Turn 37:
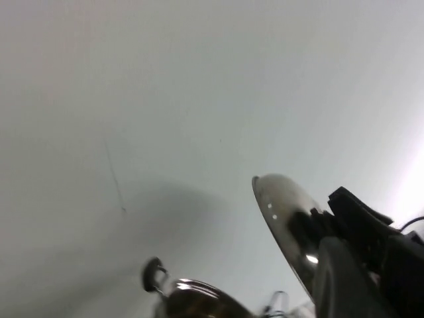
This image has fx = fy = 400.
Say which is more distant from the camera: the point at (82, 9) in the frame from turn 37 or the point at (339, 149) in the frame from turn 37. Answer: point at (339, 149) in the frame from turn 37
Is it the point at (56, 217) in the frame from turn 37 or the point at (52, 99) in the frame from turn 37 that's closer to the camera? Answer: point at (52, 99) in the frame from turn 37
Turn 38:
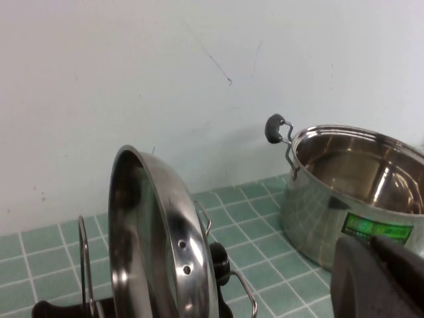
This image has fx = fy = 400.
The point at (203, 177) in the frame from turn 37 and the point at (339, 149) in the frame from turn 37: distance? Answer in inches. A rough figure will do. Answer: 12
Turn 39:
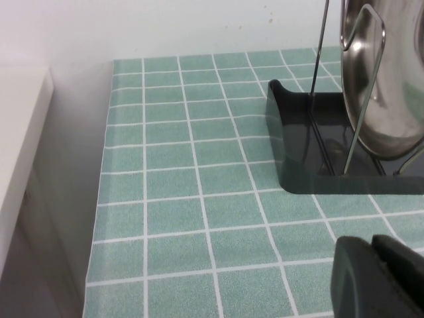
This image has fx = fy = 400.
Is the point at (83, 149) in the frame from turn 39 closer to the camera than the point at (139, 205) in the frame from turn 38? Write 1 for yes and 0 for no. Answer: 0
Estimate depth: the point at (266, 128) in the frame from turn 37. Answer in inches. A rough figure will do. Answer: 23
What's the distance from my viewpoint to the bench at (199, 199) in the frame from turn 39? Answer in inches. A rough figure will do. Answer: 14
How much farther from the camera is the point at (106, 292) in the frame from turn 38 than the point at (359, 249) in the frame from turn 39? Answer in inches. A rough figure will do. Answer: 16
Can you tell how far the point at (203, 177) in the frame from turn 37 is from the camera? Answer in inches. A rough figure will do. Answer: 22
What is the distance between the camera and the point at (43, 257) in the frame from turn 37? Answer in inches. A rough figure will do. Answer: 18
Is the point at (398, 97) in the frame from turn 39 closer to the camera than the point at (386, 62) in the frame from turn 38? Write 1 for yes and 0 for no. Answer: 1
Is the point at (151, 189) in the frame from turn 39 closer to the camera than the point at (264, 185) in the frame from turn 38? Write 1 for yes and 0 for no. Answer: 1
